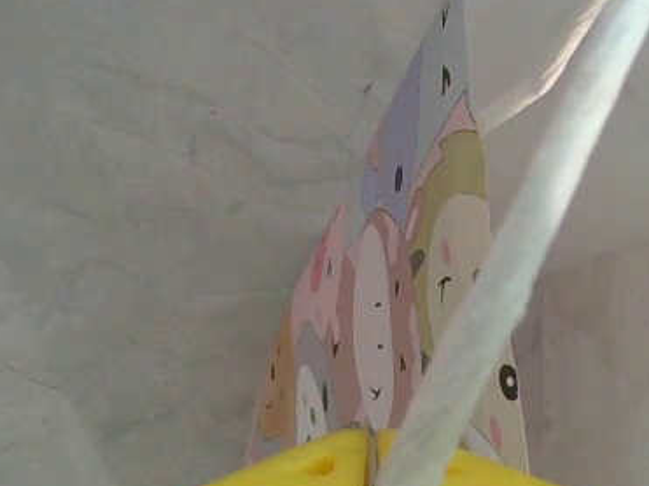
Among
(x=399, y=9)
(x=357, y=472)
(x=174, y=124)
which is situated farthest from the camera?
(x=399, y=9)

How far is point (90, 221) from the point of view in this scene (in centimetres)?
35.8

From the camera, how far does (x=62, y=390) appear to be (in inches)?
13.22

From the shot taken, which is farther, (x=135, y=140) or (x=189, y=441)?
(x=135, y=140)

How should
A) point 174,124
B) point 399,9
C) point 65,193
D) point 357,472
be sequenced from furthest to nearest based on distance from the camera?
point 399,9 > point 174,124 > point 65,193 > point 357,472

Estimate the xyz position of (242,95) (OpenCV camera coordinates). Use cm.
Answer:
(-4.7, -8.6, 39.7)

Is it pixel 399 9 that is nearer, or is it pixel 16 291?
pixel 16 291

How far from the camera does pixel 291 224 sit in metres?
0.386

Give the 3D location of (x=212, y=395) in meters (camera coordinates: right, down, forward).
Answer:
(-0.056, 0.076, 0.353)

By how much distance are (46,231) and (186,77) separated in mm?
114

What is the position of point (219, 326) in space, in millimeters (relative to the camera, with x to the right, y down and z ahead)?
(-54, 43, 362)

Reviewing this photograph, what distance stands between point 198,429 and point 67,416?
0.061 m

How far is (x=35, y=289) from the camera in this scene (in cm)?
34.3

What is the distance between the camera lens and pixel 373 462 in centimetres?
8.0

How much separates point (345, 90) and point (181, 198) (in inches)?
4.77

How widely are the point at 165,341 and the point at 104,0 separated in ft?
0.640

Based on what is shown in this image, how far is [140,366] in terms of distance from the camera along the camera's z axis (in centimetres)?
34.8

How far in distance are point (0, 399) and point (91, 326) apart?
0.050m

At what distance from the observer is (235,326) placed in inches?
14.34

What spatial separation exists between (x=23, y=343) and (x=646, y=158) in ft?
0.934

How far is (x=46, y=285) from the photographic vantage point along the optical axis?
1.132ft

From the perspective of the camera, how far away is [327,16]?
0.426 metres
